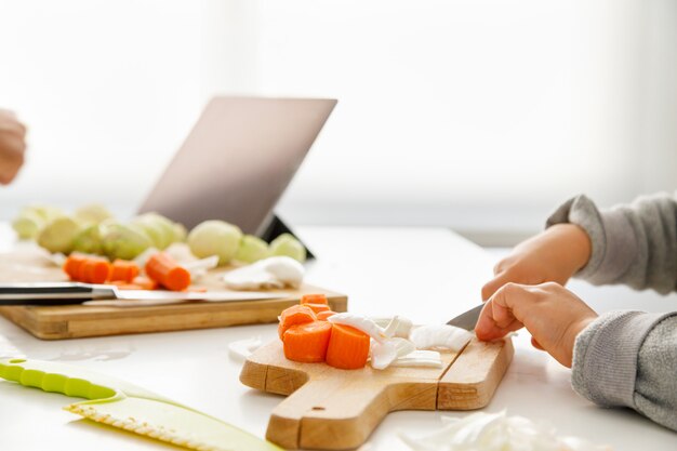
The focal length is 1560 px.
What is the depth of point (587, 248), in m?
1.564
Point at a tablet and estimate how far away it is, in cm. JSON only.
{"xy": [238, 160], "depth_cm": 177.1}
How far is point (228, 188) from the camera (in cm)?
179.8
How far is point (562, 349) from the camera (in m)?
1.213
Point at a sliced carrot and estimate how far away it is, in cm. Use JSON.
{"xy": [307, 342], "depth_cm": 117.6}
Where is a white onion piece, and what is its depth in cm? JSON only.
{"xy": [266, 275], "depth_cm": 146.9}
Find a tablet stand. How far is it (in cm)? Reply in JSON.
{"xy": [279, 230], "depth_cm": 180.5}
